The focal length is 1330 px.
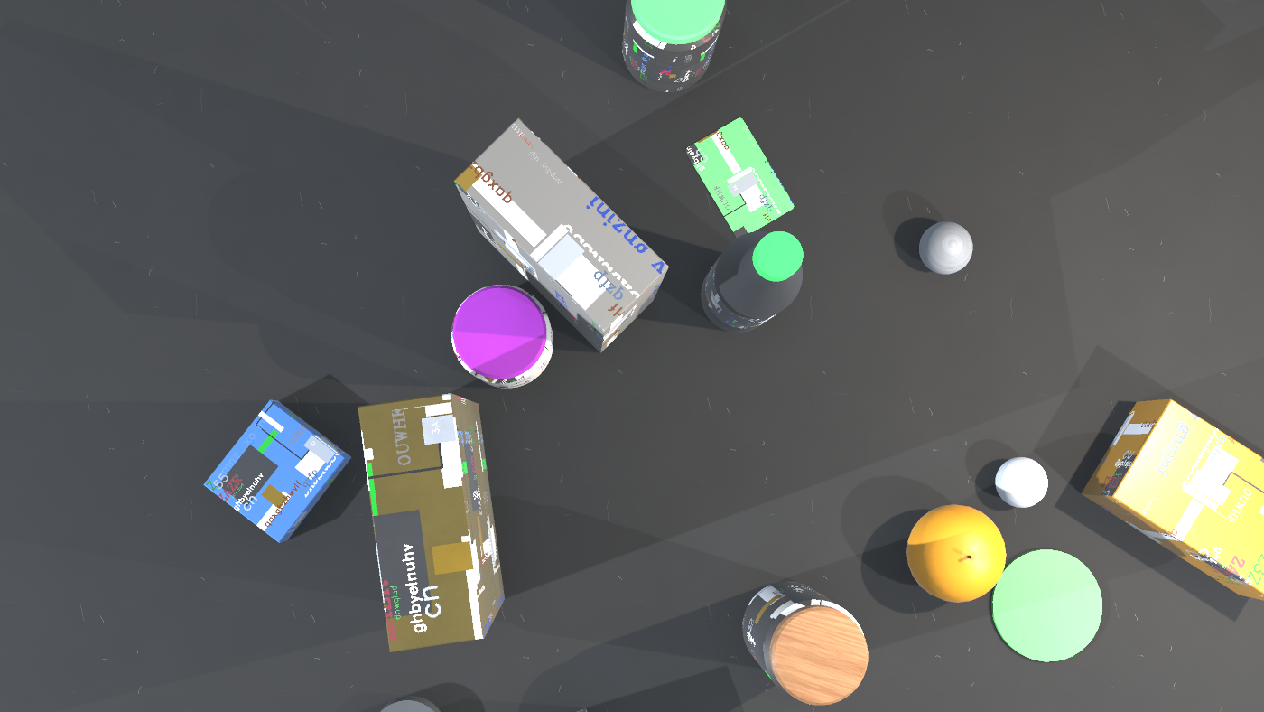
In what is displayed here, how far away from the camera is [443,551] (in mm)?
839

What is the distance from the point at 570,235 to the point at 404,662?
1.287 ft

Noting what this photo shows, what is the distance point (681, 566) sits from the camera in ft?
3.473

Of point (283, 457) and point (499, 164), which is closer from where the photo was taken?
point (499, 164)

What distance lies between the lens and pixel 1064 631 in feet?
3.483

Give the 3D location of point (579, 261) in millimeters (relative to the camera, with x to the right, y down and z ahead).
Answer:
(-34, -61, 862)

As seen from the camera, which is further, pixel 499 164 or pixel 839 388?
pixel 839 388

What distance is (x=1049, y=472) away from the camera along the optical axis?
42.28 inches

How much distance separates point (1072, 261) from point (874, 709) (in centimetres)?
39.4

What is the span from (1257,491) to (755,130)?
476 millimetres

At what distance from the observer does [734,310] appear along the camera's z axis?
94.7cm

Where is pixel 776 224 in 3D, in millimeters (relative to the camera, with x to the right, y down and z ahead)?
(117, -106, 1080)

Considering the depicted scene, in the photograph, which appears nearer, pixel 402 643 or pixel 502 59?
pixel 402 643

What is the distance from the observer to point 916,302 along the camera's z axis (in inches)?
42.49

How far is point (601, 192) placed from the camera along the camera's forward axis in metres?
1.076

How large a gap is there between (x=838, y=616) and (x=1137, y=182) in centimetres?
45.8

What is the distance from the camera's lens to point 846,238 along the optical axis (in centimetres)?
108.1
